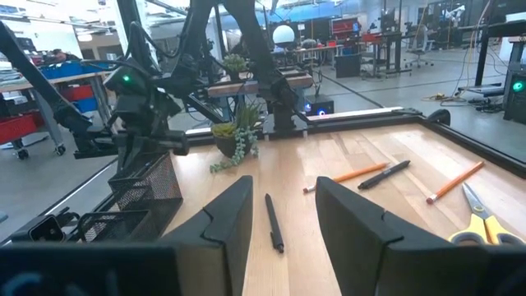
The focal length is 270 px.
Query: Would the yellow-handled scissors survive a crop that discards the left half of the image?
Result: yes
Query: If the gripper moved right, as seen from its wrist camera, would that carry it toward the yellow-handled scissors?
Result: yes
